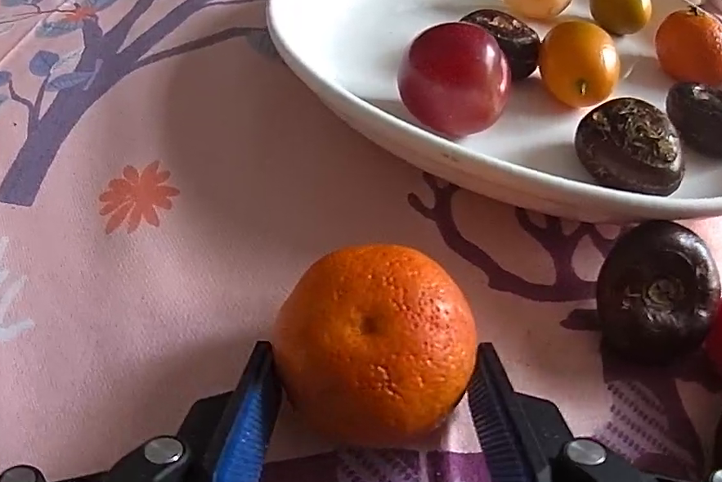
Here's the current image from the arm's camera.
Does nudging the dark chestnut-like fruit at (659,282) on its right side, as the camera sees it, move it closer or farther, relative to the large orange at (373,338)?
Closer.
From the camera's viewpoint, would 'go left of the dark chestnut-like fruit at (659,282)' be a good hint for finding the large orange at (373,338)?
Yes.
